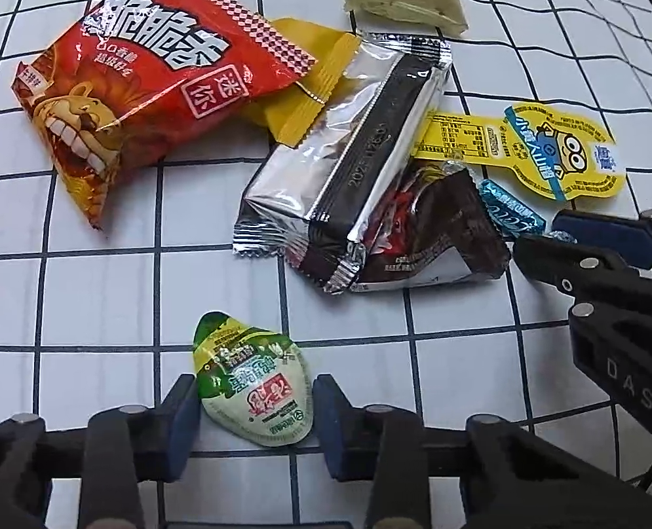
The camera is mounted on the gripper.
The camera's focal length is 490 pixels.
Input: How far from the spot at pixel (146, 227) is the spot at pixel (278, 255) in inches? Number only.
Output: 2.1
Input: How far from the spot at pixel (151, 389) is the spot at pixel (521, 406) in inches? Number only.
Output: 5.5
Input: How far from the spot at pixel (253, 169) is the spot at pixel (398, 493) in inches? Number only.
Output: 5.9
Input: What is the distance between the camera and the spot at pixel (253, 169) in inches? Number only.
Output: 7.7
